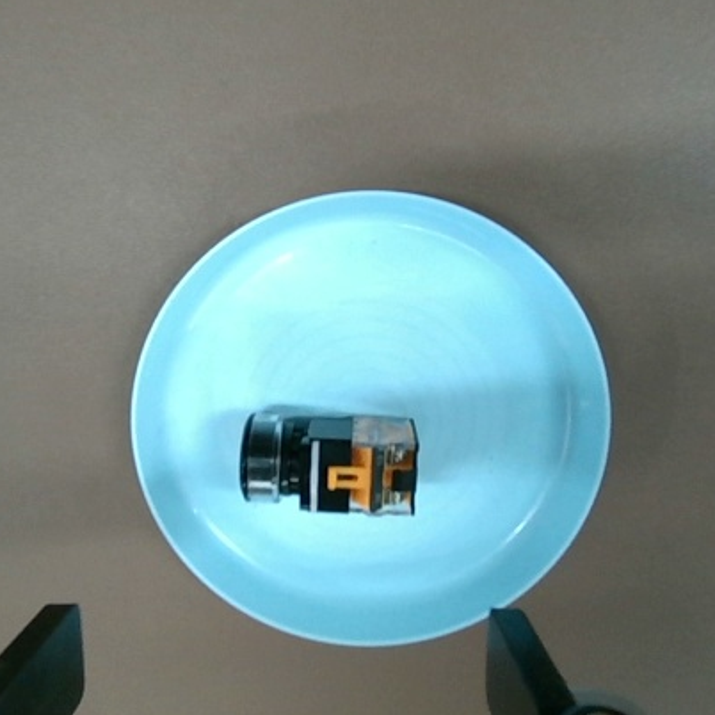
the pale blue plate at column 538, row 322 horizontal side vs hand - Right.
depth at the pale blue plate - 265 mm.
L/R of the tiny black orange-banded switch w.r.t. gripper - Right.
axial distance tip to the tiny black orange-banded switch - 92 mm.
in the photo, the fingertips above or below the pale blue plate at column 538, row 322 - Below.
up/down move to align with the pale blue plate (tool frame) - 77 mm up.
